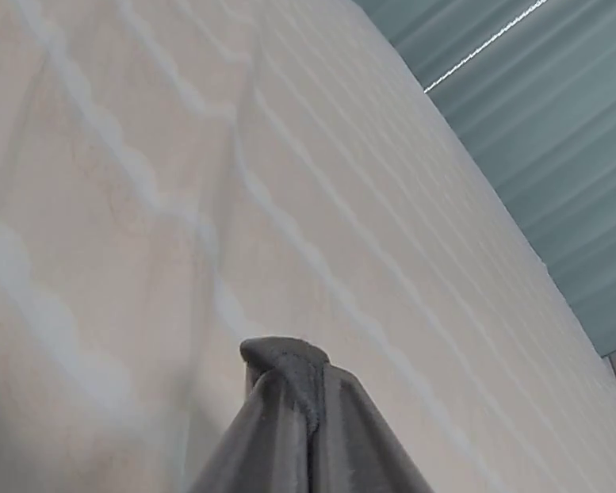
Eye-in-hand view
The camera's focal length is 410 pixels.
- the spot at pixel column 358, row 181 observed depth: 14.6 in
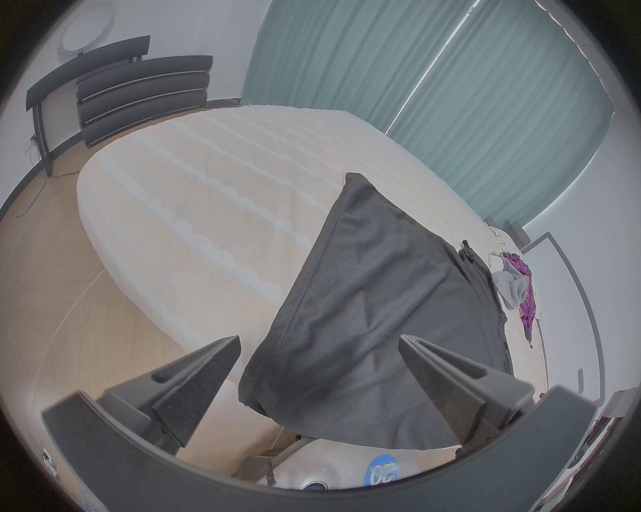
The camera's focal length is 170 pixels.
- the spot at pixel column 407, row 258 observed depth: 10.4 in
